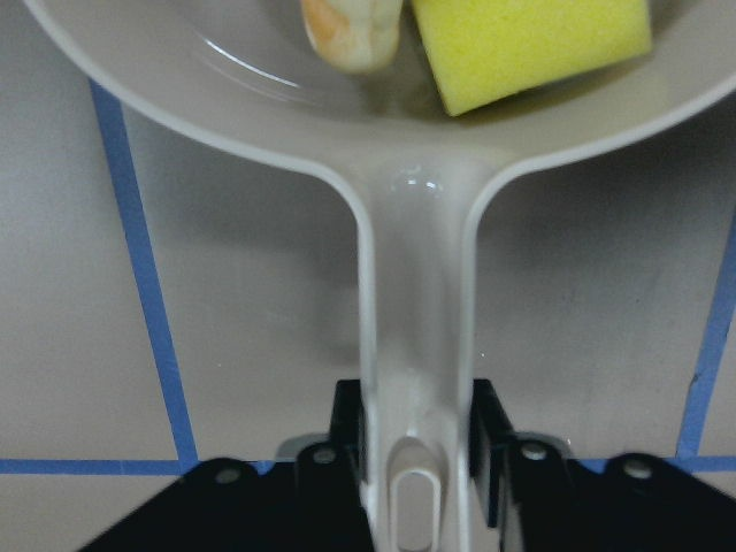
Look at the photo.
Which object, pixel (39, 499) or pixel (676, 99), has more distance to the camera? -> pixel (39, 499)
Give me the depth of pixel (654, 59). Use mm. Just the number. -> 159
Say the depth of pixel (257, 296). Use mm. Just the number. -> 224
